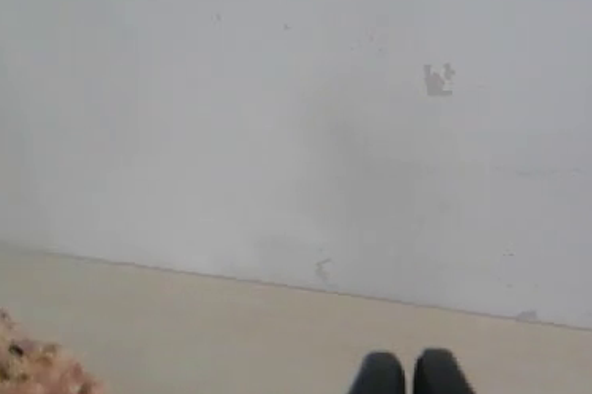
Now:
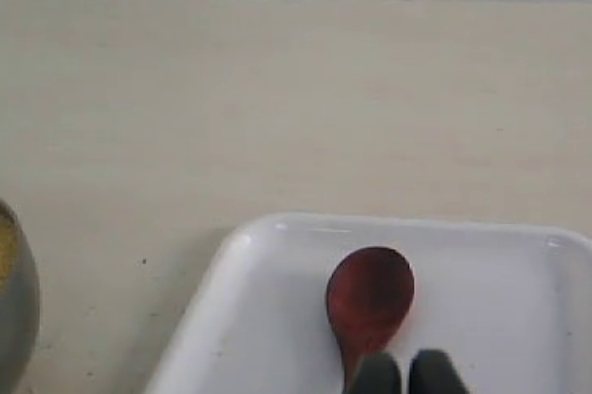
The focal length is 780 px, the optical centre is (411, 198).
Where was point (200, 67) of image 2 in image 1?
out of view
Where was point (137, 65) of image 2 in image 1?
hidden
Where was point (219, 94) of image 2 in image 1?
out of view
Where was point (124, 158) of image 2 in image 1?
out of view
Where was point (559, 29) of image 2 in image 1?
out of view
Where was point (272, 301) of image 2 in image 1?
out of view
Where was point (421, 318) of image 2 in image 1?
out of view
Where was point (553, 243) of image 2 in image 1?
out of view
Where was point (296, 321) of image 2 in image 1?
out of view
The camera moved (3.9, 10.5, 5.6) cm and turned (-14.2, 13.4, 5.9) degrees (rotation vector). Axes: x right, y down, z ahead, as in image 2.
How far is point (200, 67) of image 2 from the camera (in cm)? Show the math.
Same point in image 1: out of view, so can't triangulate
Depth ≈ 60.0 cm
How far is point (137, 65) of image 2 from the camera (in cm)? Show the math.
Same point in image 1: hidden, so can't triangulate
Depth ≈ 60.6 cm
